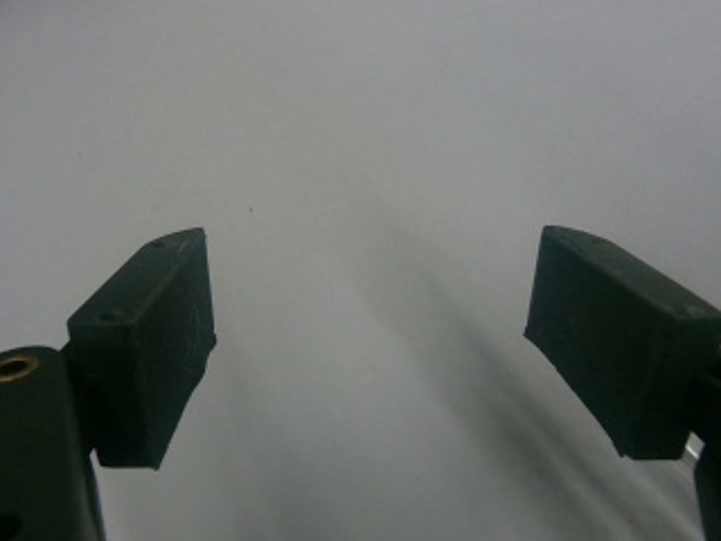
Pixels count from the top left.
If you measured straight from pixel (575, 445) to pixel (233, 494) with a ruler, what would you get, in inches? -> 3.8 in
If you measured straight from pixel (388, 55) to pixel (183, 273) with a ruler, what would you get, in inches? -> 5.7 in
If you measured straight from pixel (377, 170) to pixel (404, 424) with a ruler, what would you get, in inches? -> 3.4 in
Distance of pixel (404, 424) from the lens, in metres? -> 0.139 m
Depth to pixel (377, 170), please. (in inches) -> 6.9 in
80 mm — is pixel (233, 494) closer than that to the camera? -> no
